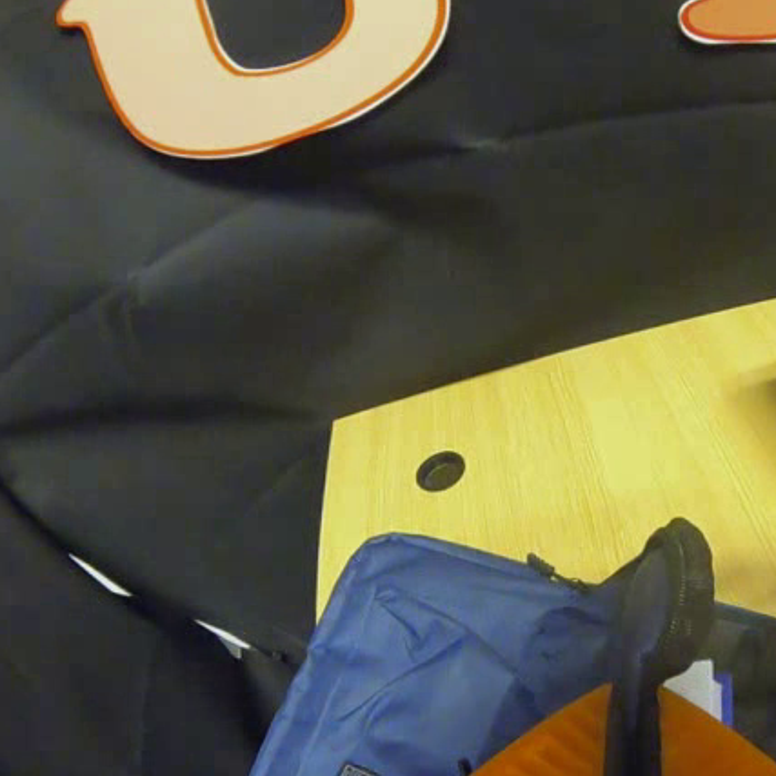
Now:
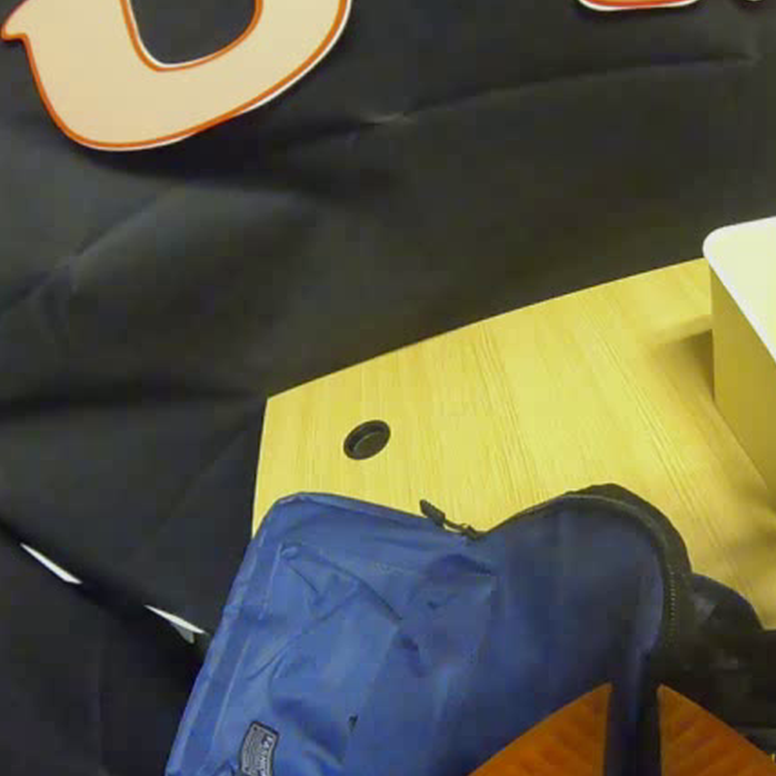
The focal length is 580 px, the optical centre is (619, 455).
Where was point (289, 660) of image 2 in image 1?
[386, 703]
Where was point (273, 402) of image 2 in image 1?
[340, 426]
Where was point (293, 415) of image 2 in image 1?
[362, 440]
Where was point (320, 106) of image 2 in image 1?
[412, 125]
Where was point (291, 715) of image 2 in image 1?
[392, 757]
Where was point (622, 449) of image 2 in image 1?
[704, 494]
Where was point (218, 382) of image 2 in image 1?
[287, 404]
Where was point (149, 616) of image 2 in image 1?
[199, 632]
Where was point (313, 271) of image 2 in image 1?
[393, 297]
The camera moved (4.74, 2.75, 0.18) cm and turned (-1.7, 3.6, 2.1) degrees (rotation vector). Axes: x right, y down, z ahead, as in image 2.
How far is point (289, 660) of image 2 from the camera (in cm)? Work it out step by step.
In image 1: (386, 703)
Lens distortion: too large to triangulate
Estimated depth: about 31.6 cm
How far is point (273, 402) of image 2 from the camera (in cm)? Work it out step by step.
In image 1: (340, 426)
Lens distortion: too large to triangulate
Estimated depth: about 65.6 cm
